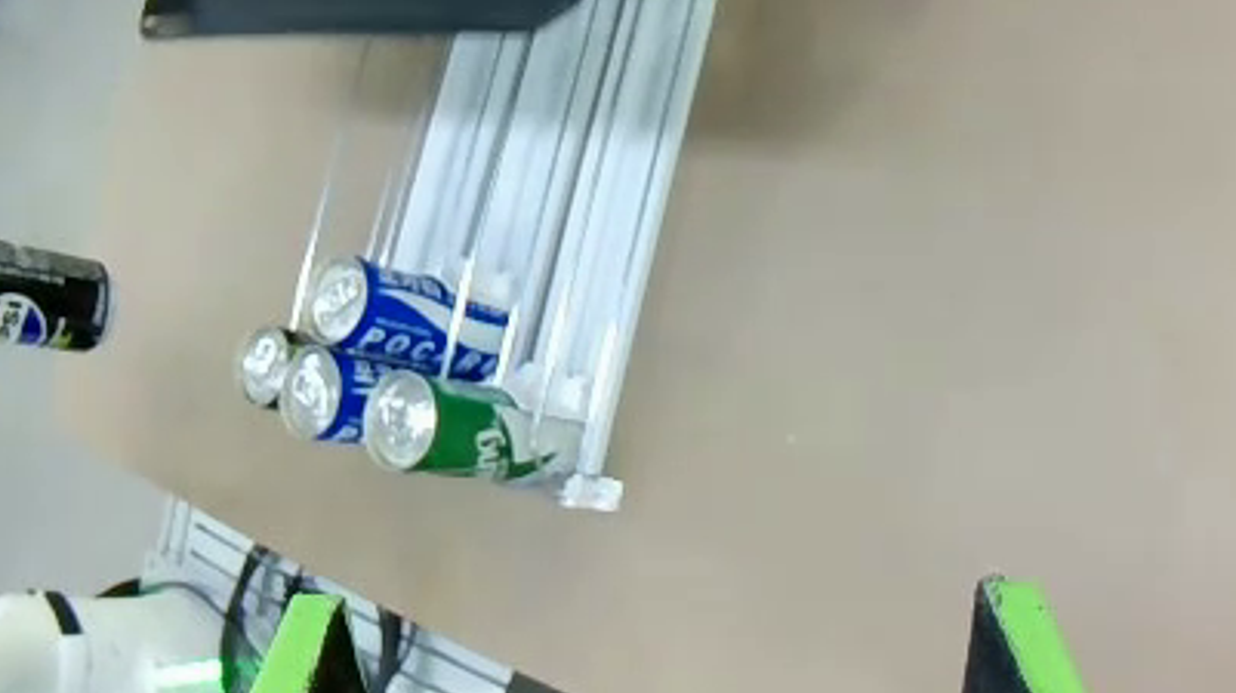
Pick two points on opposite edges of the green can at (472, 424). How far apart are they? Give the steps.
Physical size: about 4.7 cm
Opposite edges: (464, 475), (479, 387)
Size in pixels = sqrt((479 - 464)^2 + (475 - 387)^2) = 89 px
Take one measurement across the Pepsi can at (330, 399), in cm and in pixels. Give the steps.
Physical size: about 5.0 cm
Opposite edges: (317, 440), (345, 355)
Size in pixels = sqrt((345 - 317)^2 + (440 - 355)^2) = 89 px
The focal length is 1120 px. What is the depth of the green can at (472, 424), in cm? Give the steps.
Distance from the camera = focal length * physical size / size in pixels = 1120 * 4.7 / 89 = 59.1 cm
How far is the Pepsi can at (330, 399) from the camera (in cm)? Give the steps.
Distance from the camera = focal length * physical size / size in pixels = 1120 * 5.0 / 89 = 62.9 cm
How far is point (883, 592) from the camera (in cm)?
55.6
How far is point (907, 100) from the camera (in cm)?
60.7
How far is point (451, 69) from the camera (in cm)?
79.0
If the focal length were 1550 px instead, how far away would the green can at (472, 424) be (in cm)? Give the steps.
Distance from the camera = focal length * physical size / size in pixels = 1550 * 4.7 / 89 = 81.9 cm
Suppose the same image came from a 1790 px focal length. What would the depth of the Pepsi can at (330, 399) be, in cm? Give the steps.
Distance from the camera = focal length * physical size / size in pixels = 1790 * 5.0 / 89 = 100.6 cm
